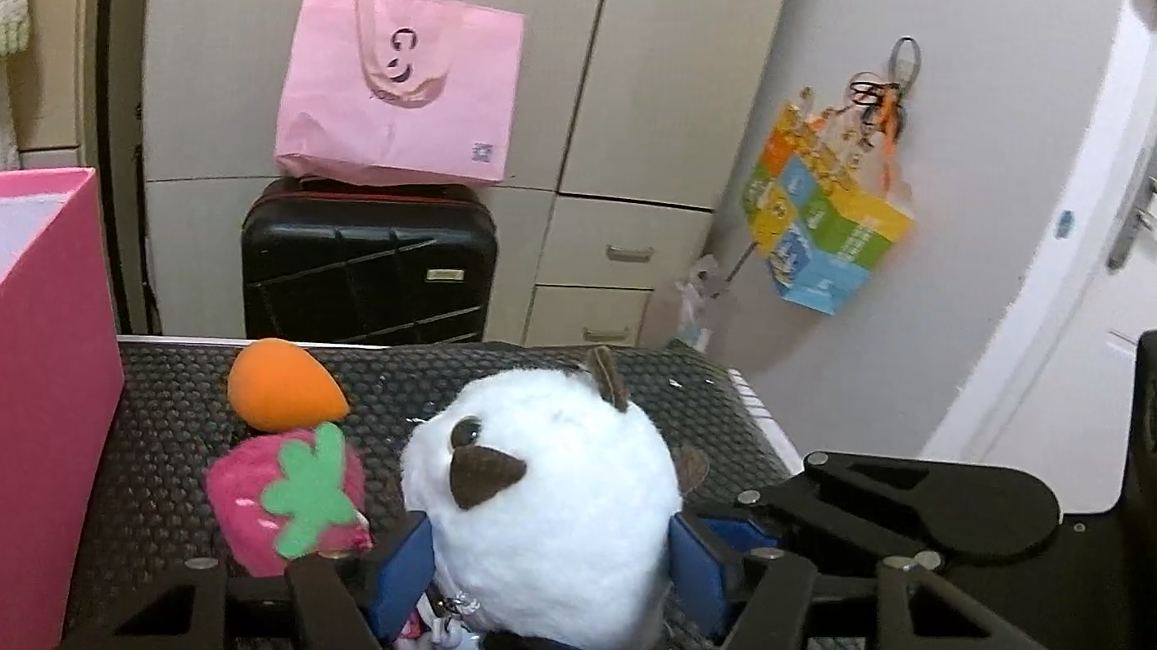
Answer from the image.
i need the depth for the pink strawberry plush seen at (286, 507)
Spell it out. eighteen centimetres
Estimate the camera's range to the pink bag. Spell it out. seventy-three centimetres
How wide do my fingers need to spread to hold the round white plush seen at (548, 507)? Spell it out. seven centimetres
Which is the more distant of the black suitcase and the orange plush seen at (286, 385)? the black suitcase
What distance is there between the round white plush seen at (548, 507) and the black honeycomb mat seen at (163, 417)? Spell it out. twenty centimetres
